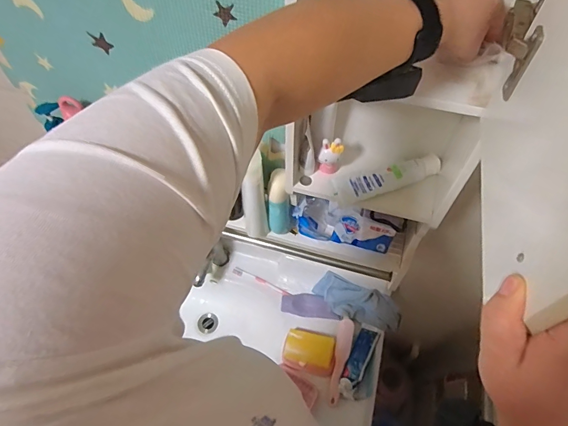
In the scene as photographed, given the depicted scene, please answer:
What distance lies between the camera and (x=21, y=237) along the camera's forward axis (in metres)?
0.127

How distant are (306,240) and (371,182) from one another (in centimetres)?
23.3

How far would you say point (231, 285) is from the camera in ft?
3.603

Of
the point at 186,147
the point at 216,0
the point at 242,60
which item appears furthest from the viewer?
the point at 216,0

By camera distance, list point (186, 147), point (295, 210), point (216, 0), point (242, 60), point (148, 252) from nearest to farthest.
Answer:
point (148, 252) < point (186, 147) < point (242, 60) < point (216, 0) < point (295, 210)

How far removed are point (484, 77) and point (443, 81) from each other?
4.7 cm

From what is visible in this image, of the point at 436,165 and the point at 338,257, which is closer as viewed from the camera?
the point at 436,165

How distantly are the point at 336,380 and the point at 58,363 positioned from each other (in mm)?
871

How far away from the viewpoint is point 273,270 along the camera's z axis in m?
1.075

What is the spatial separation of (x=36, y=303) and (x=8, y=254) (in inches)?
0.73

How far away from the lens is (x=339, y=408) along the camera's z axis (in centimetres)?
87.7

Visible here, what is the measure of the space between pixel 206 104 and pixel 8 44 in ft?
2.224

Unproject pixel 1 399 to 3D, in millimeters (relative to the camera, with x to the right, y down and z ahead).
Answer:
(-84, 55, 113)

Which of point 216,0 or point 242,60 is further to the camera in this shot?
point 216,0

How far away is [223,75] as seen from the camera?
8.00 inches

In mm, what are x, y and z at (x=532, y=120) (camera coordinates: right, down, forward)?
(288, -108, 438)

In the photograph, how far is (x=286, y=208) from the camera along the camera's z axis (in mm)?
694

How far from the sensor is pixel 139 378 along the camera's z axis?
15.6cm

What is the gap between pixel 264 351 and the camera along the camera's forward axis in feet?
3.459

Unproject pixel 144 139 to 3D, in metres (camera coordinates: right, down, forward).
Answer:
(-0.064, -0.033, 0.171)

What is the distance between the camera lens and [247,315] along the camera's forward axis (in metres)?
1.093

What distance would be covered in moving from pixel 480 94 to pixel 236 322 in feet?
2.984
